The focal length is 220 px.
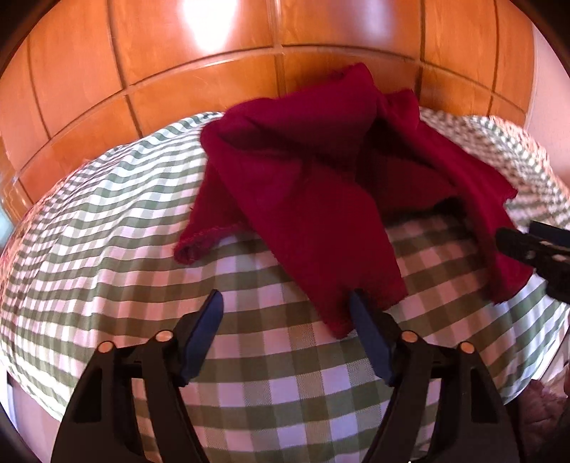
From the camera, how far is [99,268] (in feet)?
0.509

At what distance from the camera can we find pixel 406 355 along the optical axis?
0.202 feet

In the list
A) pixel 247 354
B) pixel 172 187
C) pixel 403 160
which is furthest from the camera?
pixel 172 187

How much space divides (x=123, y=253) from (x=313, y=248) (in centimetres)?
17.6

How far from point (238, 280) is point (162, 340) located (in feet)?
0.255

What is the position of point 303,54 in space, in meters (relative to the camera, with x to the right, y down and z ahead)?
(0.046, -0.424, 0.372)

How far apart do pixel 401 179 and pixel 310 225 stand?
9.6 centimetres

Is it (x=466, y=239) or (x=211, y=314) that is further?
(x=466, y=239)

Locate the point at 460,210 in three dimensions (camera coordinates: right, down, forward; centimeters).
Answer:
(15.4, -2.5, 14.5)

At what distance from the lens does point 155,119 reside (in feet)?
1.455

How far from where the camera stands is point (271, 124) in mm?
131

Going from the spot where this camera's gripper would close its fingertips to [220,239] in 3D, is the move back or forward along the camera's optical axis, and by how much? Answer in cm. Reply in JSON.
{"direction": "forward", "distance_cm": 3.7}

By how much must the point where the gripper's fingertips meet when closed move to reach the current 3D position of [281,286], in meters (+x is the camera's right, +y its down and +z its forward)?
(-0.001, -0.004, 0.008)

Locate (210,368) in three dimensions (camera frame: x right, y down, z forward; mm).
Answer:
(-42, 74, 105)

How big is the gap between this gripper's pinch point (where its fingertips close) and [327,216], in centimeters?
5.6

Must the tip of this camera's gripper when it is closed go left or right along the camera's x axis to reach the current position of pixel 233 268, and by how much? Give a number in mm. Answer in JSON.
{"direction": "left", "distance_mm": 35}

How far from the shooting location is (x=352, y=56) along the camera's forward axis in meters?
0.373

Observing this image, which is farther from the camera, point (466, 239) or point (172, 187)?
point (172, 187)

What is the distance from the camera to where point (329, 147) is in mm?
147

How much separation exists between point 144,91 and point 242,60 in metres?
0.260

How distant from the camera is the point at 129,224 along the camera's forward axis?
195 mm

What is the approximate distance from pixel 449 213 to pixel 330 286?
14.6 centimetres

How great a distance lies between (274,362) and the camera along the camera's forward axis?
4.20 inches

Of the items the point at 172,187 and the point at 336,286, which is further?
the point at 172,187

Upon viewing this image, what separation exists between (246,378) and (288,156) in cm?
14.6

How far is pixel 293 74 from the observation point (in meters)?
0.411

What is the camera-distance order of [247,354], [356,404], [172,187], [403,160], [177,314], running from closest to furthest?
[356,404] → [247,354] → [177,314] → [403,160] → [172,187]
